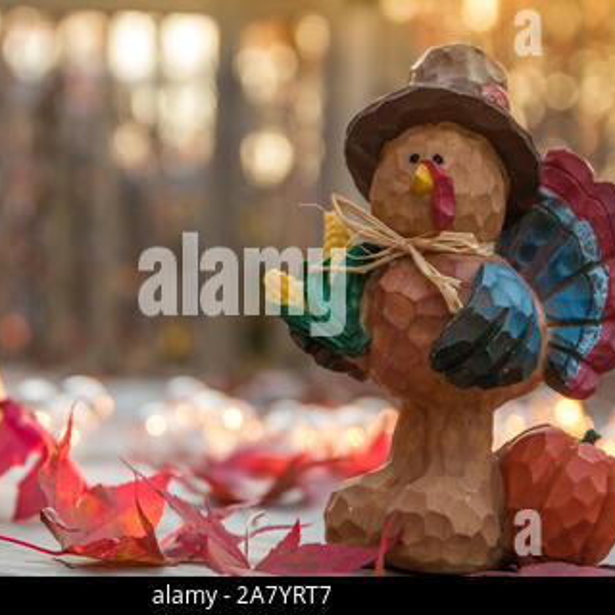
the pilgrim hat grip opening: 0.053 m
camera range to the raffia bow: 0.486 m
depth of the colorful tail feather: 0.492 m
